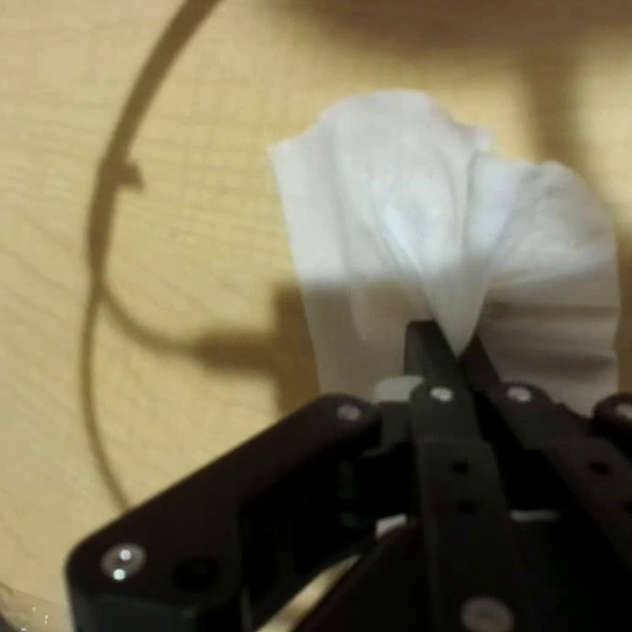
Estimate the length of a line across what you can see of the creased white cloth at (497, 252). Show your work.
Actual span ≈ 8.2 cm
Opposite edges: (289, 236), (616, 262)
Apparent span = √((616 - 289)² + (262 - 236)²) = 328 px
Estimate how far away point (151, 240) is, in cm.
22.5
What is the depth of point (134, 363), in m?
0.23
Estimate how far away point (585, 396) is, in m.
0.15
